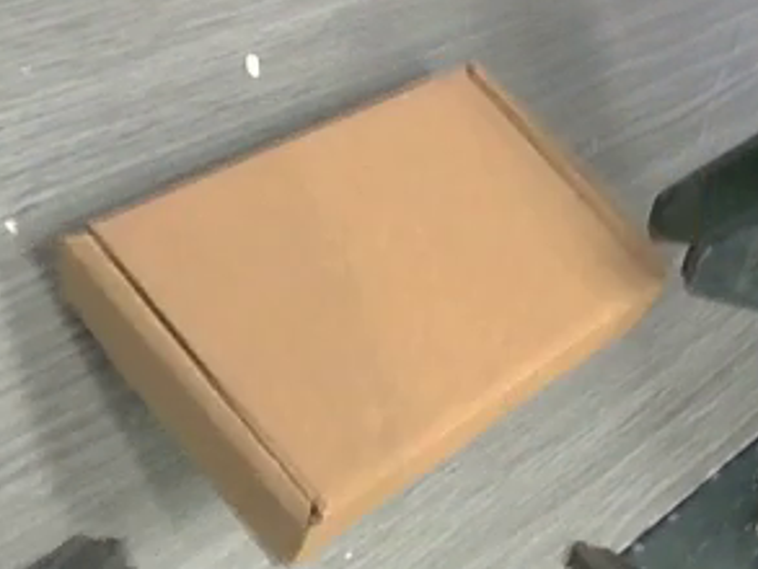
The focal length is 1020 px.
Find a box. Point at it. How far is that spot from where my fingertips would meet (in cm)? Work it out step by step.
Where the fingertips would meet: pixel (341, 562), depth ≈ 14.9 cm
Box: pixel (337, 303), depth ≈ 23.0 cm
Forward = object depth - fingertip depth = 23.0 - 14.9 = 8.1 cm
Right of the fingertips ≈ -0.3 cm
Down from the fingertips ≈ -4.8 cm
Total distance = sqrt(forward^2 + right^2 + down^2) = sqrt(8.1^2 + (-0.3)^2 + (-4.8)^2) = 9.4 cm
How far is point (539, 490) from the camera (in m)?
0.332
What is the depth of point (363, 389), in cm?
22.2
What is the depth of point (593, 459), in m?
0.348
